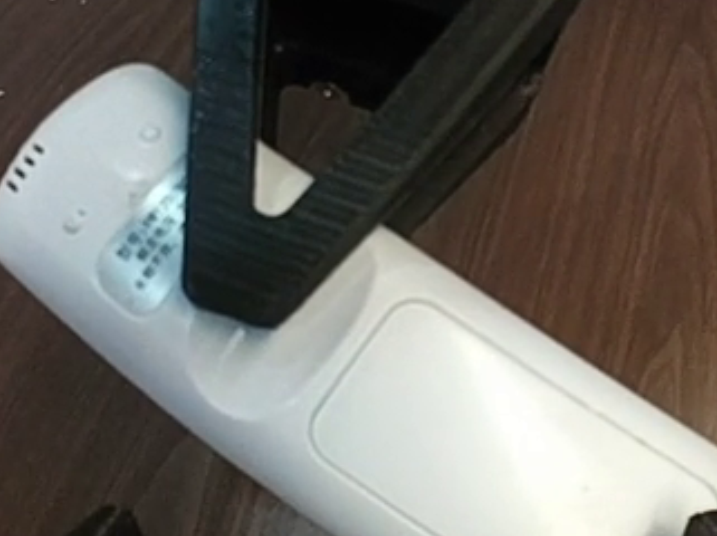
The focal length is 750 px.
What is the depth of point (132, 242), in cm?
10.5
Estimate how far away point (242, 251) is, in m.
0.10
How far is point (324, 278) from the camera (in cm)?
10.3
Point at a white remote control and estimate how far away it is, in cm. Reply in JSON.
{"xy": [412, 414], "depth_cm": 9.9}
